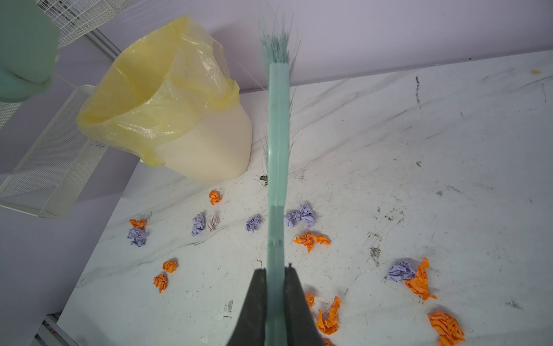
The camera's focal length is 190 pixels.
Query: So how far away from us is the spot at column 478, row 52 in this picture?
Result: Roughly 40.1cm.
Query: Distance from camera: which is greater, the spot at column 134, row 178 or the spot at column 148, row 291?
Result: The spot at column 134, row 178 is deeper.
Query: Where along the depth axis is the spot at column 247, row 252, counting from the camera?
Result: Estimated at 40.0cm.
